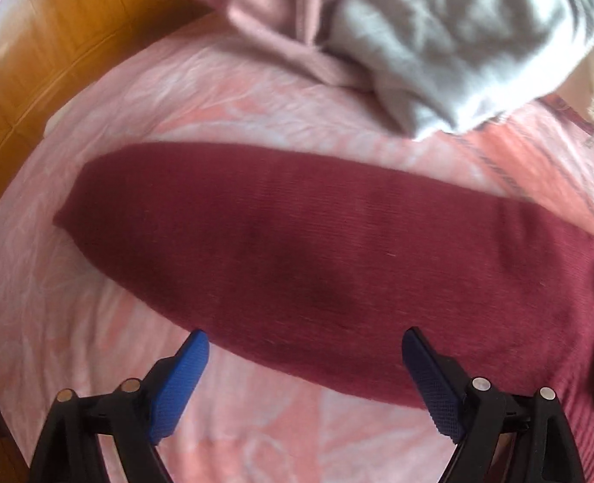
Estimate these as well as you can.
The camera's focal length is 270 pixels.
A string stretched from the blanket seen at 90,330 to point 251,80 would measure 23.8 cm.
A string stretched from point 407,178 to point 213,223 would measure 12.4 cm.
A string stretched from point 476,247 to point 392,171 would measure 7.3 cm.
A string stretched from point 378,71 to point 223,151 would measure 13.2 cm.
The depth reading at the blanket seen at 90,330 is 12.3 cm.
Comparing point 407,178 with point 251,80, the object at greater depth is point 251,80.
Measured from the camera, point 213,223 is 14.3 cm away.
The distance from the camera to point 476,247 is 13.4 cm.
